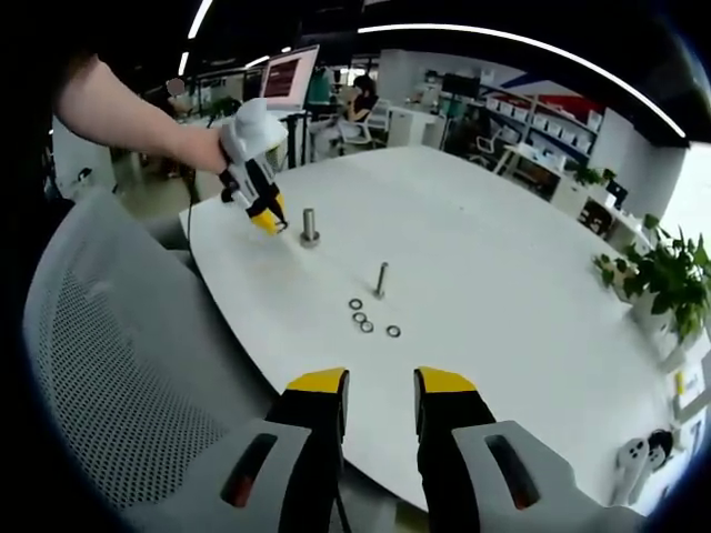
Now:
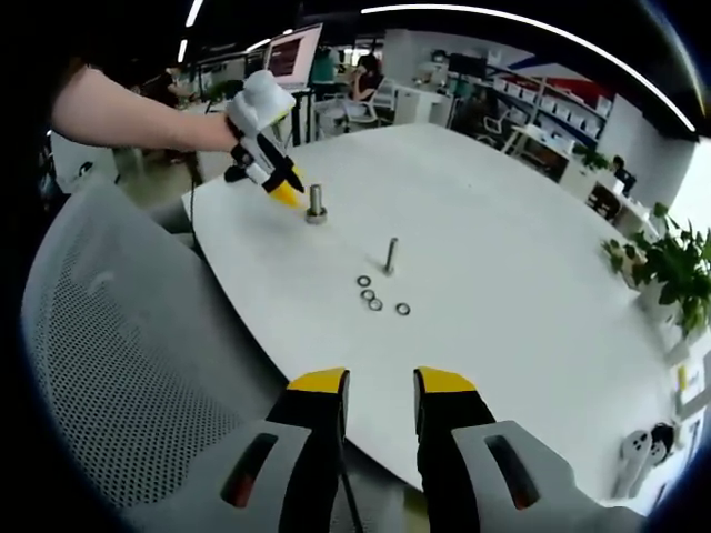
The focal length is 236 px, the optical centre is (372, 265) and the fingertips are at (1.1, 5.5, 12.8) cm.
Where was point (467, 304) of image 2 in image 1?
[457, 325]
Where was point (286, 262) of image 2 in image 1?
[279, 286]
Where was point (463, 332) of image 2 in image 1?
[454, 351]
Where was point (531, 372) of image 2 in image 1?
[524, 387]
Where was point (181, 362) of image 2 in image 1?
[178, 377]
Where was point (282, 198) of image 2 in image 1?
[262, 225]
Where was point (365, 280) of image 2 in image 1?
[356, 303]
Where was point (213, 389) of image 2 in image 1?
[208, 404]
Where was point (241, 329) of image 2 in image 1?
[237, 348]
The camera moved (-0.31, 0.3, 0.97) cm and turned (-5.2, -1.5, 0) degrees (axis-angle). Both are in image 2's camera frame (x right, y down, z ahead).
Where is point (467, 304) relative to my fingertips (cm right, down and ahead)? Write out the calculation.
Same point in image 1: (457, 325)
Lens distortion: small
Without the rotation = (457, 325) rotated by (5.2, 1.5, 0) degrees = (462, 303)
Parallax in x = 462 - 467 = -5 px, too small to triangulate
Estimated depth ≈ 29.8 cm
Right of the camera ≈ 12.8 cm
Down from the camera ≈ 5.3 cm
Offset = (right, down, depth) - fingertips = (12.8, 5.3, 29.8) - (1.1, 5.5, 12.8) = (11.7, -0.2, 17.0) cm
Between the fingers? no
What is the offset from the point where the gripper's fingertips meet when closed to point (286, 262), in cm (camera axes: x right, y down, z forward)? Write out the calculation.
Same point in image 1: (279, 286)
Lens distortion: small
Without the rotation = (279, 286) rotated by (5.2, 1.5, 0) degrees = (286, 264)
Parallax in y = 264 - 262 = 2 px, too small to triangulate
Estimated depth ≈ 32.0 cm
Right of the camera ≈ -12.3 cm
Down from the camera ≈ -0.4 cm
Offset = (right, down, depth) - fingertips = (-12.3, -0.4, 32.0) - (1.1, 5.5, 12.8) = (-13.4, -5.9, 19.2) cm
Between the fingers? no
